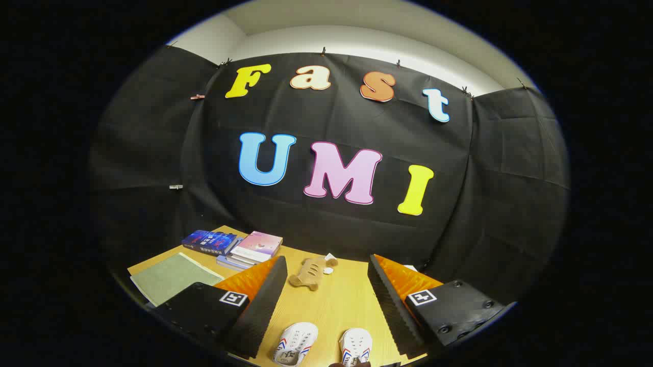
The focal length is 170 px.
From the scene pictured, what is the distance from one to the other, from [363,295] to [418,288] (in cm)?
58.9

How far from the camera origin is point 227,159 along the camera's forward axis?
2.920 ft

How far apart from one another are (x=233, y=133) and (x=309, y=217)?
76.4 cm

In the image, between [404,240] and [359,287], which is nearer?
[359,287]

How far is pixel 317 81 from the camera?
0.775 meters

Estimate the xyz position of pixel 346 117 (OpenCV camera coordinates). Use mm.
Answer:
(77, -434, 795)

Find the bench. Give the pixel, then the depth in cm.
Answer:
[331,300], 47.2 cm

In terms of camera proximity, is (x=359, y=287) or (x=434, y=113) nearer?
(x=359, y=287)

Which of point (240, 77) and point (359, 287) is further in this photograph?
point (240, 77)

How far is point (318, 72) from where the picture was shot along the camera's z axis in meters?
0.762

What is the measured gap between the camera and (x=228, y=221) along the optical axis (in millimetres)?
1004

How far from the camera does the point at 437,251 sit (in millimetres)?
892

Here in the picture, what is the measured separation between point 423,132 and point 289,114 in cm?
75.0

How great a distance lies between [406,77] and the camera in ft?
2.392

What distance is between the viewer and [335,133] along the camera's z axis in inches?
31.99

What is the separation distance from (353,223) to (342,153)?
42.0cm

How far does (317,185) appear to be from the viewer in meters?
0.851

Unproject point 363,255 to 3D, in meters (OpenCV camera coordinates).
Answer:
(0.187, 0.428, 0.881)
